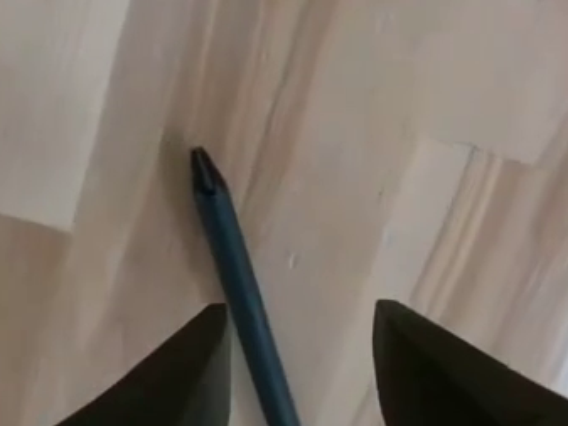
How long would a straight line from the point at (282, 152) to the dark pen at (246, 305) be?
A. 4.6 centimeters
B. 9.0 centimeters
C. 6.4 centimeters
D. 12.6 centimeters
=> A. 4.6 centimeters
What's the distance to the dark pen at (246, 305) from the camera position?
A. 24.8 centimeters
B. 15.8 centimeters
=> B. 15.8 centimeters
i need the depth for the point at (285, 265)
A. 16.4 centimeters
B. 108.3 centimeters
C. 30.8 centimeters
D. 57.7 centimeters
=> A. 16.4 centimeters
Where along the depth axis is the point at (385, 66), counting from the camera?
A. 15.9 centimeters
B. 30.7 centimeters
=> A. 15.9 centimeters
How far is it from the point at (385, 66) over to the point at (353, 361)?
A. 19.2 centimeters
B. 40.6 centimeters
C. 9.0 centimeters
D. 86.1 centimeters
=> C. 9.0 centimeters
Give me the depth of the point at (282, 152).
A. 15.8 centimeters
B. 8.1 centimeters
C. 4.2 centimeters
D. 2.1 centimeters
=> A. 15.8 centimeters
